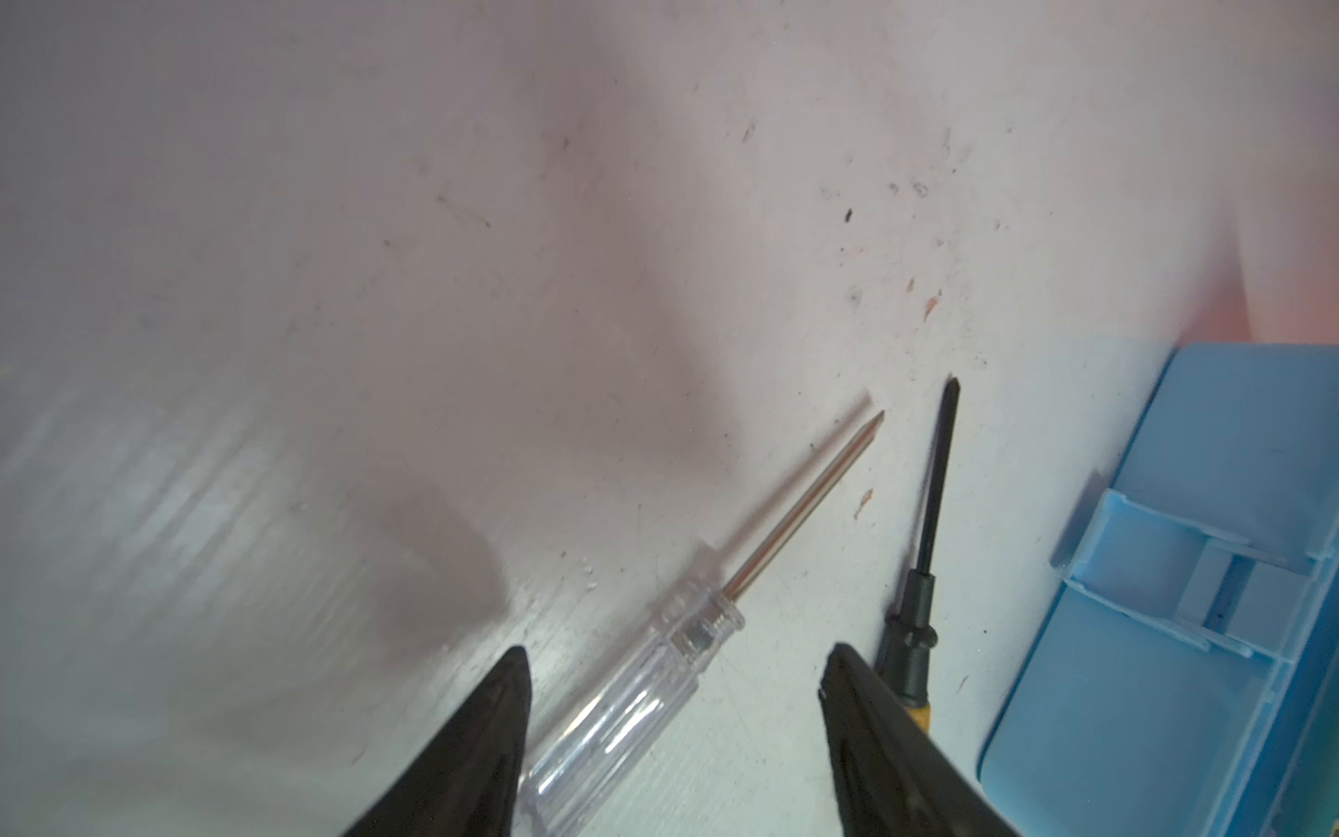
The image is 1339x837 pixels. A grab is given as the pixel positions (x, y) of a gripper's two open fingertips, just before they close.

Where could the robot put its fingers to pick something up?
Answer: [[839, 651], [945, 614]]

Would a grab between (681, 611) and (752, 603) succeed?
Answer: Yes

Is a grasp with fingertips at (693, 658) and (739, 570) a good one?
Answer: Yes

